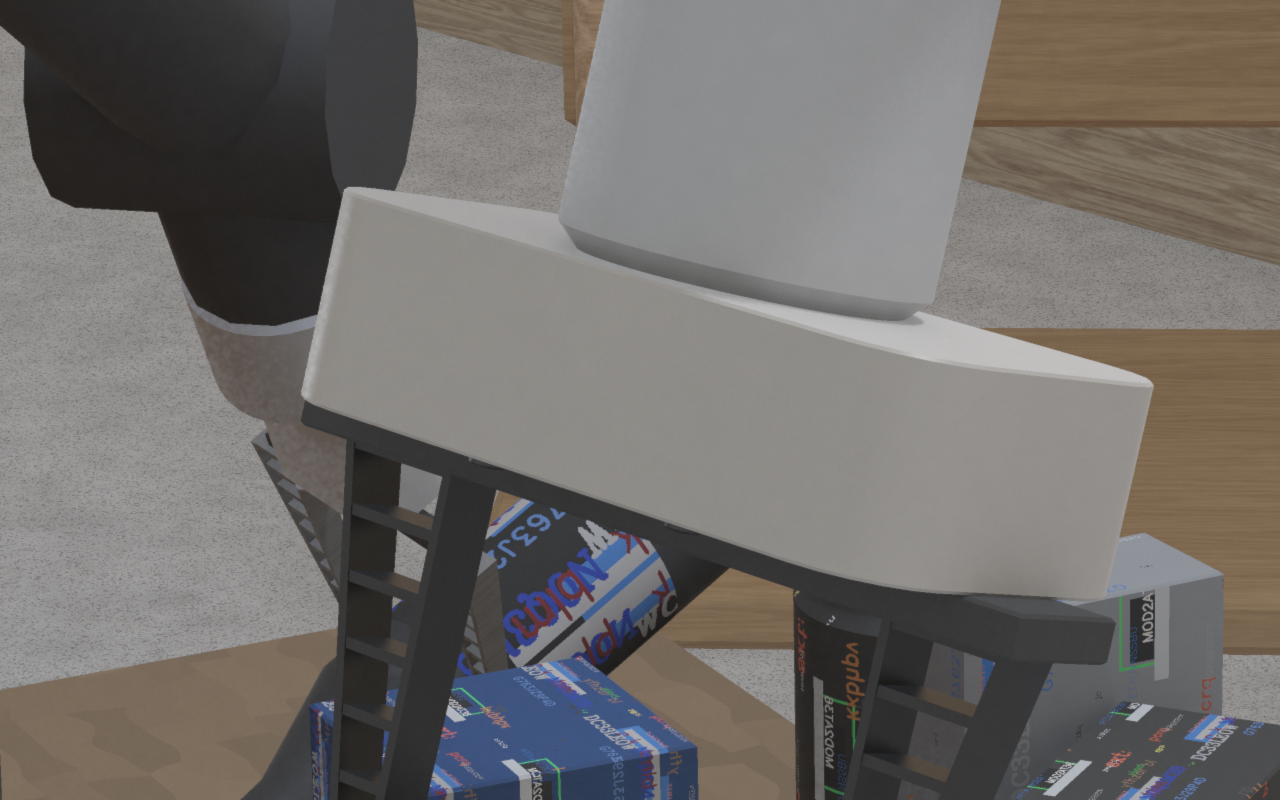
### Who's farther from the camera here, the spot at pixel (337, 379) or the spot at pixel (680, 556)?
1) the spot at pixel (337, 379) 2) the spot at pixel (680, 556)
2

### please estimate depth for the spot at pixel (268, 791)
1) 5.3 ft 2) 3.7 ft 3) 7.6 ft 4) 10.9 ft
1

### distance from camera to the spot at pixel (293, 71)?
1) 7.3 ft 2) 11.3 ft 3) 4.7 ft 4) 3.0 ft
3

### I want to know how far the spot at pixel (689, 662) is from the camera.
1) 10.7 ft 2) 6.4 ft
2

